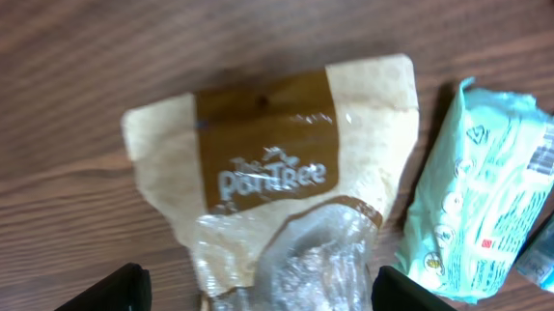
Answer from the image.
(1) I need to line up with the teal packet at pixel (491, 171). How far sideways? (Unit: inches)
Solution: About 4.9 inches right.
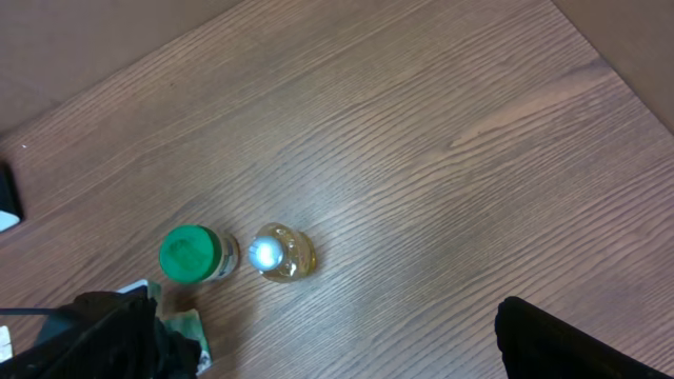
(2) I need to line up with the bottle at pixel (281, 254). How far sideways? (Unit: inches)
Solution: About 2.3 inches left.
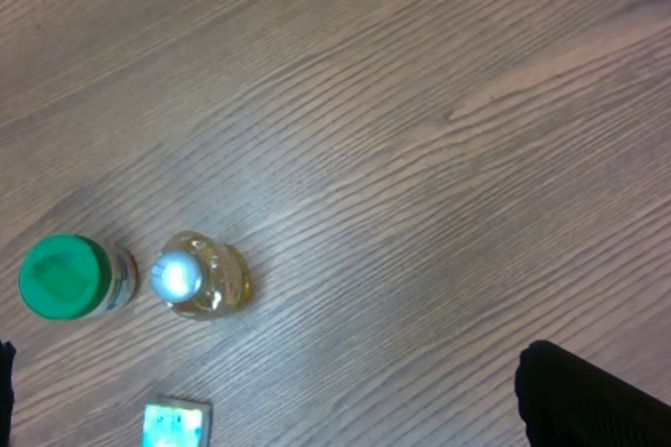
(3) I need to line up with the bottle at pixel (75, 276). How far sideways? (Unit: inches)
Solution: About 6.2 inches left.
